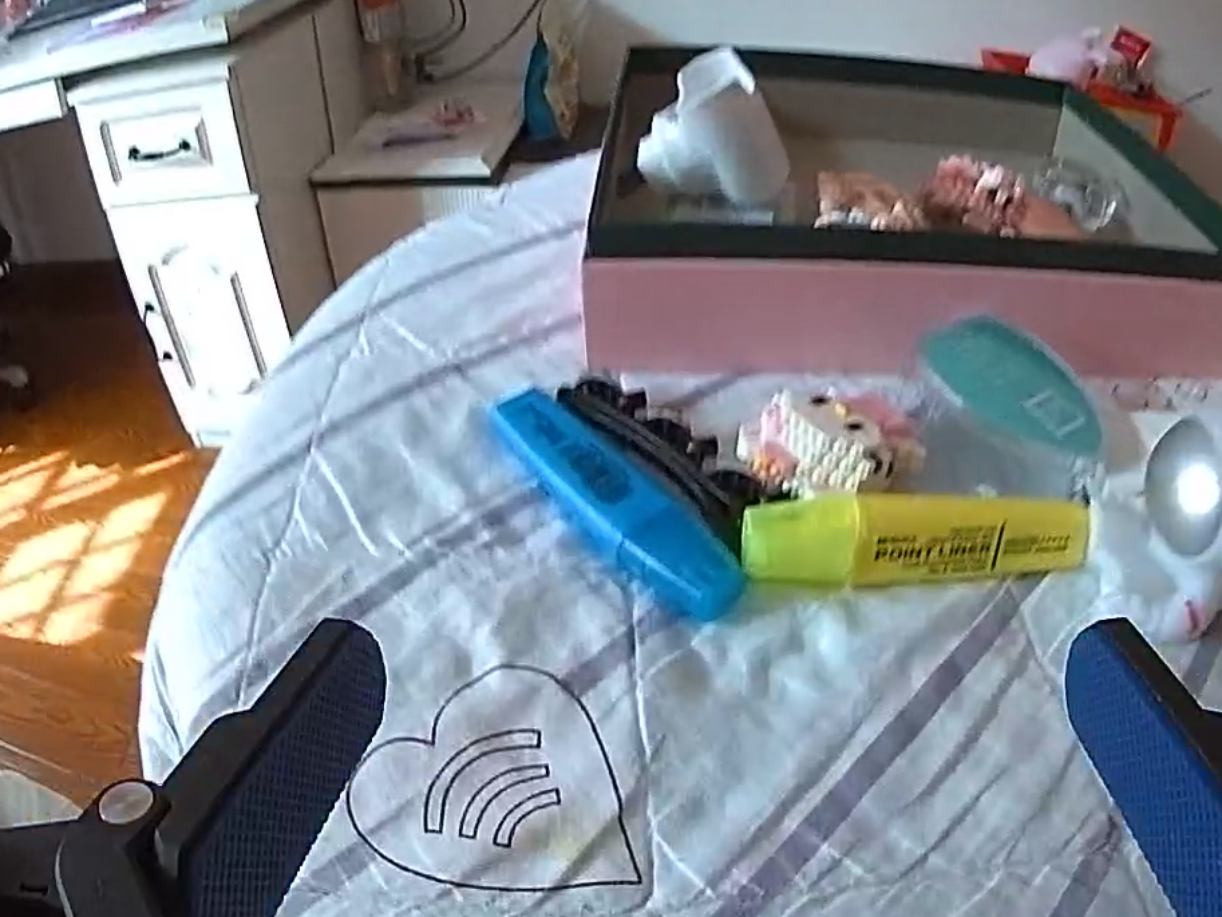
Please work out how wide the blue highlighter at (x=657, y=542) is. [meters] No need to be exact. 0.03 m.
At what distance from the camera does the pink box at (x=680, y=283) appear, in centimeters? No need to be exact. 27 cm.
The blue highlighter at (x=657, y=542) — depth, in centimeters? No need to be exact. 21 cm.
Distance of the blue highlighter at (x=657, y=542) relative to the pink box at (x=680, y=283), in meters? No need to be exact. 0.10 m.
